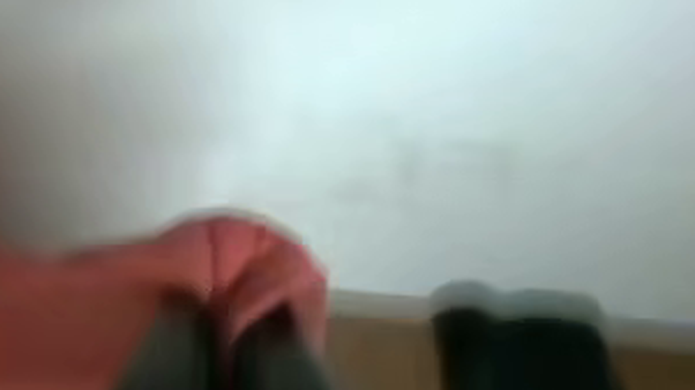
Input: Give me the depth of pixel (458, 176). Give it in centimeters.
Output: 46.3 centimeters
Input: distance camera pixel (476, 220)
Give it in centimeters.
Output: 50.0 centimeters
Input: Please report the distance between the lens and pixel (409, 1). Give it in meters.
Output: 0.352 meters
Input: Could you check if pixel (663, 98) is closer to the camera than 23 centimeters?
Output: no
